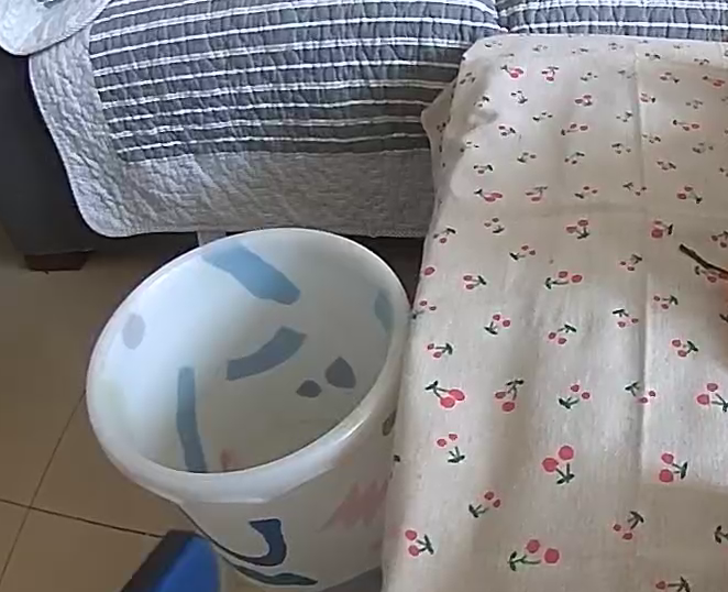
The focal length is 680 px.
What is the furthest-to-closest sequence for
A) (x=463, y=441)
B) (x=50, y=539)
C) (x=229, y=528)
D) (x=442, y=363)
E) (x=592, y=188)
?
(x=50, y=539) > (x=592, y=188) > (x=229, y=528) > (x=442, y=363) > (x=463, y=441)

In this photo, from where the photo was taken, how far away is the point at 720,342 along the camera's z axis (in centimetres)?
28.3

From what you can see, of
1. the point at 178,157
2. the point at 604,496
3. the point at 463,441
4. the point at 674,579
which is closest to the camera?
the point at 674,579

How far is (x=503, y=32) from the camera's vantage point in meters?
0.57

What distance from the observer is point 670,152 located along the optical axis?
15.60 inches

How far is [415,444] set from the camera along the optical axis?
285mm

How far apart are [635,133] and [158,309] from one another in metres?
0.33

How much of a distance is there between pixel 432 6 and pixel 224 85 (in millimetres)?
230

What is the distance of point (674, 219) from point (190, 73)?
521mm

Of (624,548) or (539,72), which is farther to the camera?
(539,72)

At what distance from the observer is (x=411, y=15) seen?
0.58 m

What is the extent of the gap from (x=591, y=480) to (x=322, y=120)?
1.667ft

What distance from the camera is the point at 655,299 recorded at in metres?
0.31

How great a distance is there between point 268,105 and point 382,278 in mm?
366

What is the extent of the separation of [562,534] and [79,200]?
77.2 cm

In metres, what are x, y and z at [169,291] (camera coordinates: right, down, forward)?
(-0.125, -0.005, 0.422)

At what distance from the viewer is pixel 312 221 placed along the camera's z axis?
0.77 meters

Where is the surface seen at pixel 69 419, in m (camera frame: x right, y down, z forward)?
(-0.373, 0.144, 0.782)

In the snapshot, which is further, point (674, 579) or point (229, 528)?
point (229, 528)

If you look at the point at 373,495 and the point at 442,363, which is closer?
the point at 442,363

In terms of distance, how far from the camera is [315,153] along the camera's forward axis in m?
0.70

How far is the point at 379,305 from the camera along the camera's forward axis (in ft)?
1.28

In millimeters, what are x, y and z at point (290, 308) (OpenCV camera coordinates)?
(-50, 8, 460)
